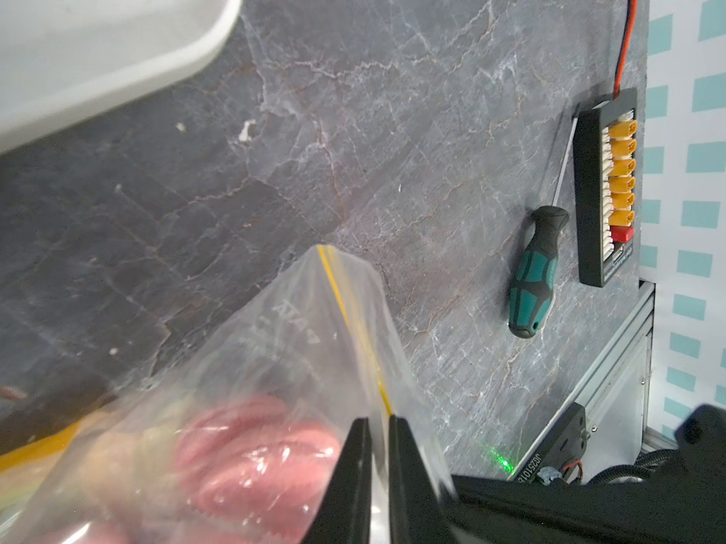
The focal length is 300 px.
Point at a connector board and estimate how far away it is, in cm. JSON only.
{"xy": [604, 146], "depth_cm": 23.1}
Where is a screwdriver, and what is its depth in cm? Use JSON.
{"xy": [531, 293], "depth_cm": 20.3}
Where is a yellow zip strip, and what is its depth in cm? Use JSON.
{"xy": [325, 250], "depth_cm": 13.3}
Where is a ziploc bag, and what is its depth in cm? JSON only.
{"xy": [210, 454], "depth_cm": 10.8}
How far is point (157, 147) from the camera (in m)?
0.096
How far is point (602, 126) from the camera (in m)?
0.221
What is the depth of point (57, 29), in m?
0.078
